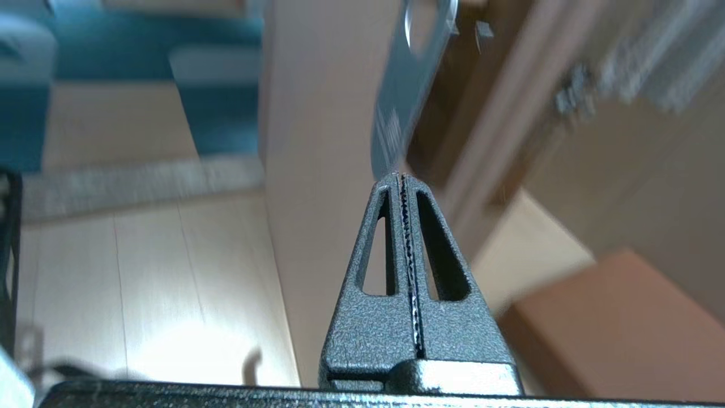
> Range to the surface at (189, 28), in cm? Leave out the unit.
253.4
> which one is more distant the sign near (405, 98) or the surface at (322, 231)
surface at (322, 231)
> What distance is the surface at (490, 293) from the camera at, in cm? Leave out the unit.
81.4
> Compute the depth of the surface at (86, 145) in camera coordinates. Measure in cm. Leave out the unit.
150.2
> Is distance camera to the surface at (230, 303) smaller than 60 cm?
No.
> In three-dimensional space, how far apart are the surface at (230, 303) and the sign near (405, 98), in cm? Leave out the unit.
105.4
